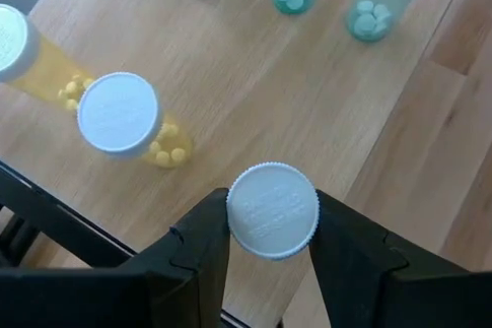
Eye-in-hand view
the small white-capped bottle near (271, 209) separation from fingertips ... 1.9 centimeters
